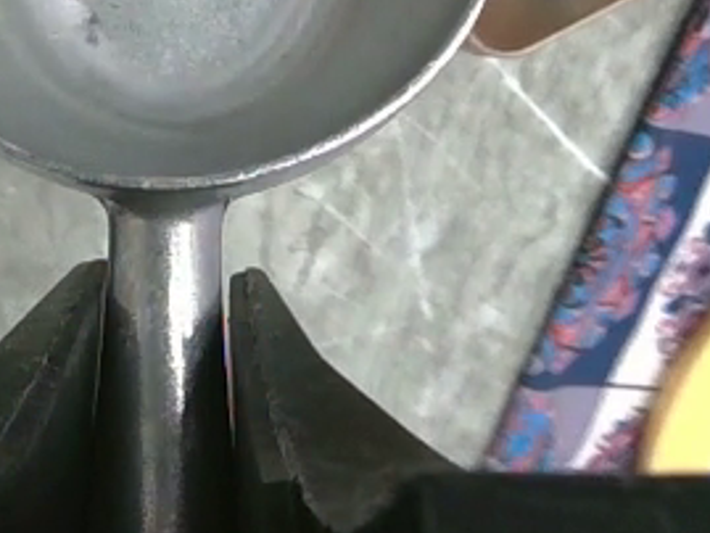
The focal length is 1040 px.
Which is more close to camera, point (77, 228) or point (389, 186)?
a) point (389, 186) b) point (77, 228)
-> b
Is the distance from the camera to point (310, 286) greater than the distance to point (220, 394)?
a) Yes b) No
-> a
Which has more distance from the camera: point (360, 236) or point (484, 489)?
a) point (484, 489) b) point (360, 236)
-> b
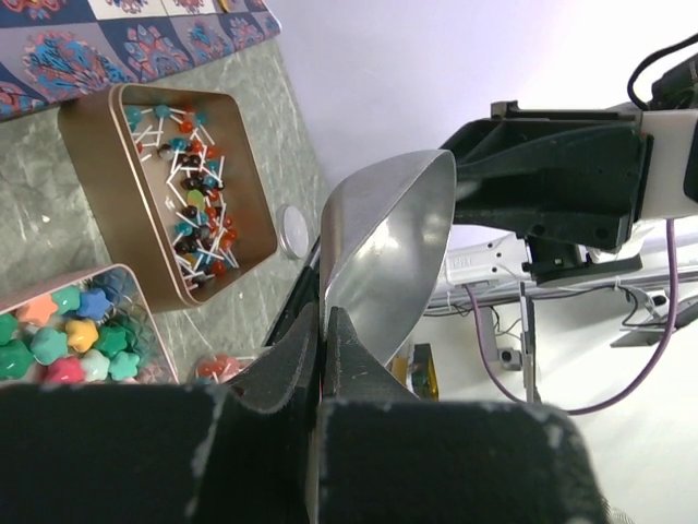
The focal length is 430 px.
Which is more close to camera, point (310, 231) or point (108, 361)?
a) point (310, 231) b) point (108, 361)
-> b
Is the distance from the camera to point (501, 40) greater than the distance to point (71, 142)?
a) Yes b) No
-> a
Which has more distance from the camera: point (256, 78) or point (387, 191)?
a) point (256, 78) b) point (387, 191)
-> a
